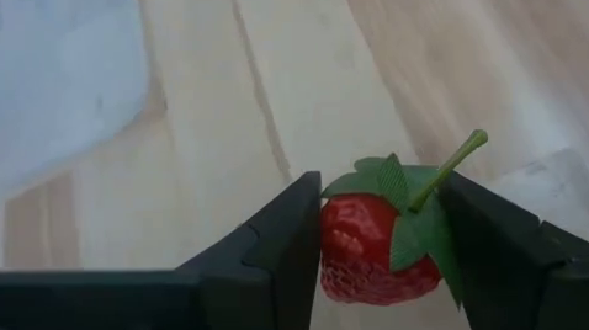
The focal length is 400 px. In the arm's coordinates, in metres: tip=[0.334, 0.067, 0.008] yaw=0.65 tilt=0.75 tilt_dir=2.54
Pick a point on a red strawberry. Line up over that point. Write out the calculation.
Red strawberry: at (376, 248)
Going straight down, the gripper lands at: (381, 184)
Offset right in the picture: about 0.002 m
Offset up in the picture: about -0.017 m
Picture right, in the arm's axes = (cos(yaw), sin(yaw)) = (cos(0.65), sin(0.65)) = (0.796, 0.605)
Picture up, in the arm's axes = (-sin(yaw), cos(yaw)) = (-0.605, 0.796)
Move = offset right * picture right + offset up * picture up = 0.002 * (0.796, 0.605) + (-0.017) * (-0.605, 0.796) = (0.012, -0.012) m
Goal = tip + move = (0.334, 0.067) + (0.012, -0.012) = (0.346, 0.055) m
Length of the move = sqrt(0.012^2 + (-0.012)^2) = 0.017 m
Already lined up (within 0.02 m)? 0.017 < 0.02, so yes
